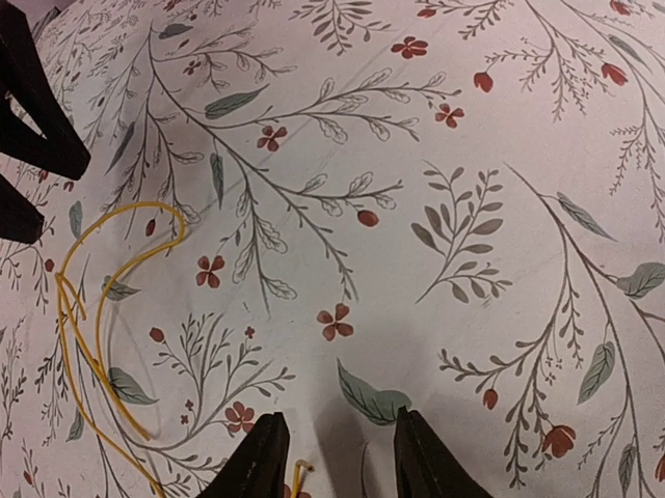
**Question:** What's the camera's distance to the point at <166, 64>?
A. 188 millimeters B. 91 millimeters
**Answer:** A

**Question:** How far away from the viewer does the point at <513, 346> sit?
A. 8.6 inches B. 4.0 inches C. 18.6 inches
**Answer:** B

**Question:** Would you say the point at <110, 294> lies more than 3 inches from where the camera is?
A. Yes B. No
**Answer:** A

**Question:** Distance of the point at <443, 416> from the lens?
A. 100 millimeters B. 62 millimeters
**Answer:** A

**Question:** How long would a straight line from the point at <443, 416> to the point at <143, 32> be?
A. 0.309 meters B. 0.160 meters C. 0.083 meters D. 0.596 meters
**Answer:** A

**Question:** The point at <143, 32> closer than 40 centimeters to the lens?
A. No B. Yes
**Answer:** B

